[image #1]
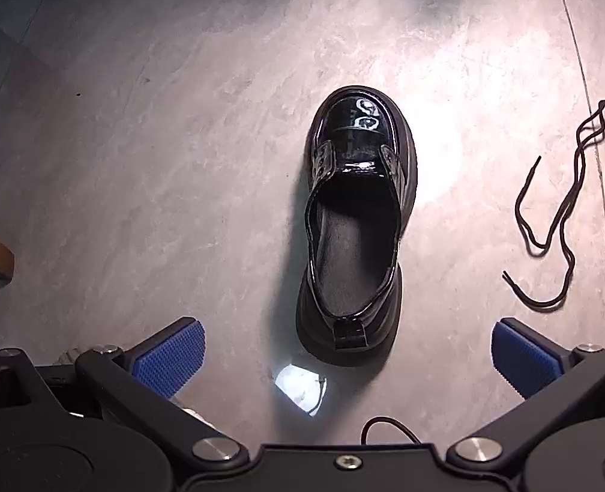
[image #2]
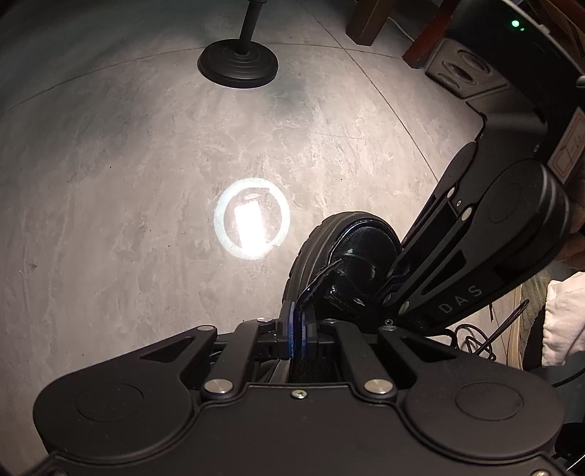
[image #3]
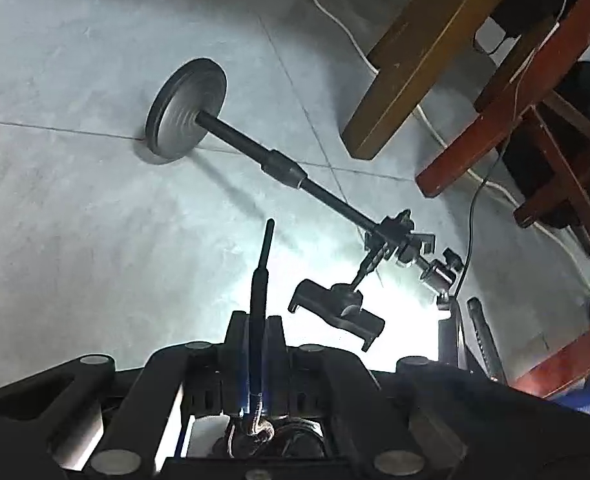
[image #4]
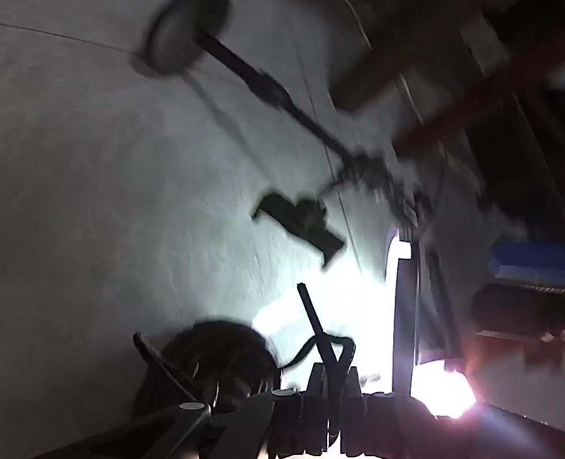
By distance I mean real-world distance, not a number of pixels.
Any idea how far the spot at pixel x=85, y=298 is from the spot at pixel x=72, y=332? 2.7 centimeters
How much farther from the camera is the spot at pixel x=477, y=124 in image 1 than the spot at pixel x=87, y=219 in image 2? 22.8 centimeters
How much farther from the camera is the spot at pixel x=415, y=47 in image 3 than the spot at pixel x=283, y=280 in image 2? 32.3 centimeters
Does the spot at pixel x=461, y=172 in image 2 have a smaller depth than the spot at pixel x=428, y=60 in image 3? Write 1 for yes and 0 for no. 1
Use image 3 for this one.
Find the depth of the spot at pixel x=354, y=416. 7.8 centimeters
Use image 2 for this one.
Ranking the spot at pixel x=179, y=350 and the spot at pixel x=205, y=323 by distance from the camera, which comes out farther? the spot at pixel x=205, y=323
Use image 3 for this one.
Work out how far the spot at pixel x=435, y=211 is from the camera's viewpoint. 74.3 centimeters
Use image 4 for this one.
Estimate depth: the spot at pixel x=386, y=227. 55.9 centimeters
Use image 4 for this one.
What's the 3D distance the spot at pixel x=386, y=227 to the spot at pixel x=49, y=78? 44.2 centimeters
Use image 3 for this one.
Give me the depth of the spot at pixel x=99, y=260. 38.6 centimeters
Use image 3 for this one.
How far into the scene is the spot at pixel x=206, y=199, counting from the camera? 49.4 centimeters
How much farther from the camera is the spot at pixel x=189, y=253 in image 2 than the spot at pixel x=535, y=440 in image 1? 16.3 centimeters
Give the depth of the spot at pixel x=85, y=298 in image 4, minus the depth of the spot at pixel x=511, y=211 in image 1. -12.1 centimeters
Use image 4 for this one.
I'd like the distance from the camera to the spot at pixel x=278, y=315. 38.6 centimeters
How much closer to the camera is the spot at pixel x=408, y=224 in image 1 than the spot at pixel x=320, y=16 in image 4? 32.3 centimeters
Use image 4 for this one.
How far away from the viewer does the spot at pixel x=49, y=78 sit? 33.0 centimeters
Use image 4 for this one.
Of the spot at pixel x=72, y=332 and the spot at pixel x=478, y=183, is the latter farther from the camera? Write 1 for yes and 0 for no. 1
